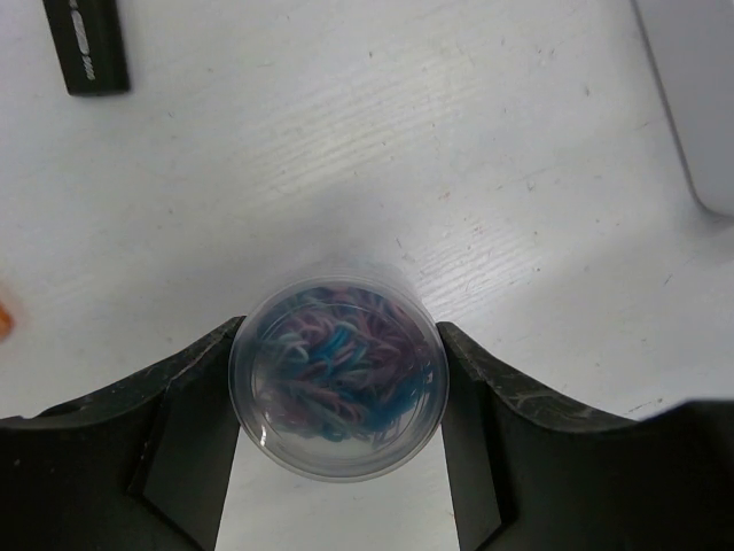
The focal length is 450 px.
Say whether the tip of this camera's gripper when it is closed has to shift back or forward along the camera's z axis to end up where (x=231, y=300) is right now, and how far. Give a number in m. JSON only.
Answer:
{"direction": "forward", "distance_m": 0.057}

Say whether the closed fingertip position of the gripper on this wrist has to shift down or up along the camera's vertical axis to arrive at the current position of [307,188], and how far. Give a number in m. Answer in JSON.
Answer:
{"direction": "up", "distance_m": 0.057}

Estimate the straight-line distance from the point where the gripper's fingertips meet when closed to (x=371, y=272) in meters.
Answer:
0.06

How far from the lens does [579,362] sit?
223mm

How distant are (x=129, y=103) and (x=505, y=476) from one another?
7.74 inches

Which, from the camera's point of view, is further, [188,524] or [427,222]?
[427,222]

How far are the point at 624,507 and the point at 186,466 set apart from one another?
0.266 feet

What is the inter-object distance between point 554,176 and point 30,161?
0.753ft

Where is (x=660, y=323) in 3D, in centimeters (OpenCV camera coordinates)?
(15.0, 2.2, 22.2)

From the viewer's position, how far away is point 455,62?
193 millimetres

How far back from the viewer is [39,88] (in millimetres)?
184

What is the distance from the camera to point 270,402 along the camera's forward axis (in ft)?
0.42

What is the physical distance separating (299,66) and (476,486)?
171 mm

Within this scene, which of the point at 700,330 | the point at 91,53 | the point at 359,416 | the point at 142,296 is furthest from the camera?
the point at 700,330

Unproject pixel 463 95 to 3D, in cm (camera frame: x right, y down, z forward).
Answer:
(4.6, -8.0, 19.6)

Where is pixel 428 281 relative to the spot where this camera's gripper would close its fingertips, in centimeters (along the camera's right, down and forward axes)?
(3.8, -1.6, 6.1)

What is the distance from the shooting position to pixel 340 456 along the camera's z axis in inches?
5.09

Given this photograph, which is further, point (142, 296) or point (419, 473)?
point (419, 473)

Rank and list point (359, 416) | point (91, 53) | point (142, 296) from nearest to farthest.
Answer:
point (359, 416) → point (91, 53) → point (142, 296)

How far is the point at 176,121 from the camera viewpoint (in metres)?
0.19

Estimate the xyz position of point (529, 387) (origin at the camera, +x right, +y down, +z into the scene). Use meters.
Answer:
(0.034, 0.021, 0.088)

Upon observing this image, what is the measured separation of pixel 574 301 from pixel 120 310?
0.699 feet

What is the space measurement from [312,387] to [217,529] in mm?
43

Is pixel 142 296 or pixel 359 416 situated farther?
pixel 142 296

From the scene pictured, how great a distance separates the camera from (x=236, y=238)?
0.20 metres

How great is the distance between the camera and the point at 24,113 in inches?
7.29

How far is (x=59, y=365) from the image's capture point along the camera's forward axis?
0.21 meters
